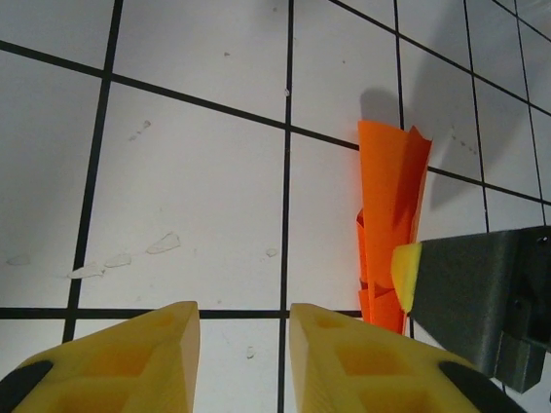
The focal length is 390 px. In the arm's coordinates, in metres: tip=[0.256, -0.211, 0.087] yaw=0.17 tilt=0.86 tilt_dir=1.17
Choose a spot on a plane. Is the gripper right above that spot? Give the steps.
Plane: at (387, 204)
Going straight down, the gripper lands at: (140, 301)
Offset right in the picture ≈ 0.149 m
Offset up in the picture ≈ 0.053 m
Picture right, in the arm's axes = (cos(yaw), sin(yaw)) = (cos(0.17), sin(0.17)) = (0.986, 0.169)
Picture up, in the arm's axes = (-sin(yaw), cos(yaw)) = (-0.169, 0.986)
Move = offset right * picture right + offset up * picture up = 0.149 * (0.986, 0.169) + 0.053 * (-0.169, 0.986) = (0.138, 0.077) m
New position = tip + move = (0.256, -0.211) + (0.138, 0.077) = (0.394, -0.134) m
Length of the move = sqrt(0.138^2 + 0.077^2) = 0.158 m
Lined up (within 0.02 m)? 0.158 >= 0.02, so no
